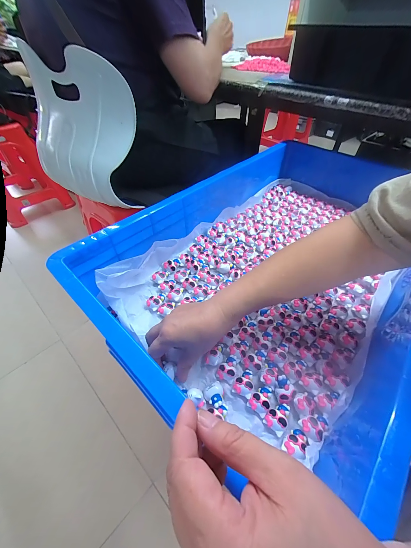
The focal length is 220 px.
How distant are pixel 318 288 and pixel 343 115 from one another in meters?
0.46

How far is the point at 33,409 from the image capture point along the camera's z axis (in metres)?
0.71

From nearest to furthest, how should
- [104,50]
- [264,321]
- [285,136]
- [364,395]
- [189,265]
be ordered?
[364,395] → [264,321] → [189,265] → [104,50] → [285,136]

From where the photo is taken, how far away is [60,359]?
0.80 metres

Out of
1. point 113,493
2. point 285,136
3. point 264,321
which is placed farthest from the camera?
point 285,136

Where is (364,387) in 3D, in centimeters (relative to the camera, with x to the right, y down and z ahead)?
(19.7, 14.0, 26.3)

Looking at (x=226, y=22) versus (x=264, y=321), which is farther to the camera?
(x=226, y=22)

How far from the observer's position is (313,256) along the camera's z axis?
0.856 feet

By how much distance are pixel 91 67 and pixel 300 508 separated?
26.46 inches

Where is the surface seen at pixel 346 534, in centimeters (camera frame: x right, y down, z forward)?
(6.1, 11.3, 9.1)

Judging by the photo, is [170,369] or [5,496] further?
[5,496]

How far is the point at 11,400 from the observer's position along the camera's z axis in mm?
725

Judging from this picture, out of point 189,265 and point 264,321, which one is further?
point 189,265

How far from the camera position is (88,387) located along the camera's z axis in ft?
2.44

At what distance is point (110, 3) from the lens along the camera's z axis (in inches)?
16.31

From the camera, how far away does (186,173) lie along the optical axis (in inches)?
27.28

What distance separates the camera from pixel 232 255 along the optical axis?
0.43 metres

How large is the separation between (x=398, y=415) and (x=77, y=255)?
15.09 inches

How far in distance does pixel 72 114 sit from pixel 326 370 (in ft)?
2.44

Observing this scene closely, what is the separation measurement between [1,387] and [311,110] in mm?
1262

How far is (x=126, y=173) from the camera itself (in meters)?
0.63

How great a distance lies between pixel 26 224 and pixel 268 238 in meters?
1.70

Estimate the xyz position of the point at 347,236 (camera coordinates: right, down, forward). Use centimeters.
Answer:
(16.8, -4.4, 25.3)
